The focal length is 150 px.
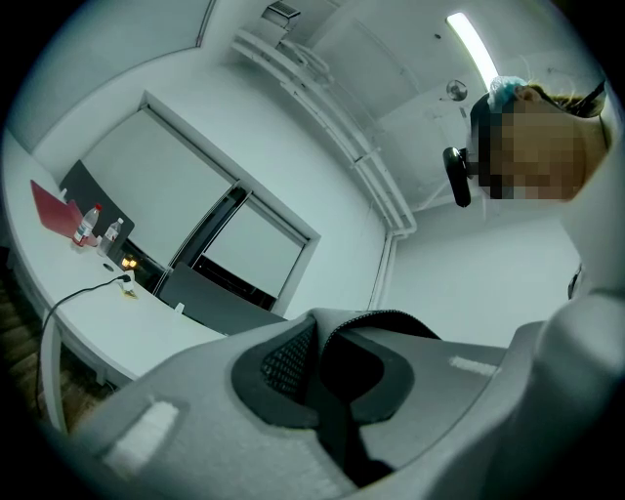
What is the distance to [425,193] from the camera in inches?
85.32

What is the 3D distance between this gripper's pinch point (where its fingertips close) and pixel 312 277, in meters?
1.142

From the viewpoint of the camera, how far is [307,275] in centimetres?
120.0

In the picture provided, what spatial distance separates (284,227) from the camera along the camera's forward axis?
1.327 m

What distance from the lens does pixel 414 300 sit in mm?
1609

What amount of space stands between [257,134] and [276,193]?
600mm

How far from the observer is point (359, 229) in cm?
176.6

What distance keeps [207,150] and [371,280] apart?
2.175 m

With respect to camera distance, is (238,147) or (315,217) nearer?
(238,147)

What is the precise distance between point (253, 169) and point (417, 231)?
8.239 feet

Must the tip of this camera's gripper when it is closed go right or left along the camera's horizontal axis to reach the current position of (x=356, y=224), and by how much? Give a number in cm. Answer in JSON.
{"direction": "right", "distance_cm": 51.4}

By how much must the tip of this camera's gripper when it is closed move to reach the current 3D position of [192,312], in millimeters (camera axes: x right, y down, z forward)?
(-669, 308, 524)

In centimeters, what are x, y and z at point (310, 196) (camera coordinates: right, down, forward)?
(-3.6, -46.9, 133.2)

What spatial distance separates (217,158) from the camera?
939 millimetres

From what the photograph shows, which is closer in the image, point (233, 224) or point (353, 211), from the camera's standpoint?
point (233, 224)

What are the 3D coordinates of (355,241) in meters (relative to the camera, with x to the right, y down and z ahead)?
(0.490, -0.062, 1.679)

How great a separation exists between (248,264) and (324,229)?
2.458ft

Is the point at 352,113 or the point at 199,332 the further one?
the point at 352,113

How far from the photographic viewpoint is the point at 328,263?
4.480 ft

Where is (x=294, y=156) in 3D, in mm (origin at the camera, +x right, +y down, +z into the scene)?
(-186, -867, 1280)

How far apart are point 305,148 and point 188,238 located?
53.38 inches

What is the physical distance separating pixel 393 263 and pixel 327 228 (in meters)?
1.297

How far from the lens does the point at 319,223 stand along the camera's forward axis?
53.66 inches

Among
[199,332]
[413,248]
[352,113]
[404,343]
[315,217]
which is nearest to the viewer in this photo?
[404,343]

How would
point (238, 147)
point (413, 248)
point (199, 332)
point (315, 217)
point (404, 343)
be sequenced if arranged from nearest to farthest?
point (404, 343) < point (199, 332) < point (238, 147) < point (315, 217) < point (413, 248)

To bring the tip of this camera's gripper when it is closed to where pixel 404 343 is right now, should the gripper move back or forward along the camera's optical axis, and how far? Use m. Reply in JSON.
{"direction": "back", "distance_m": 0.046}

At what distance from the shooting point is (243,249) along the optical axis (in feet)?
3.588
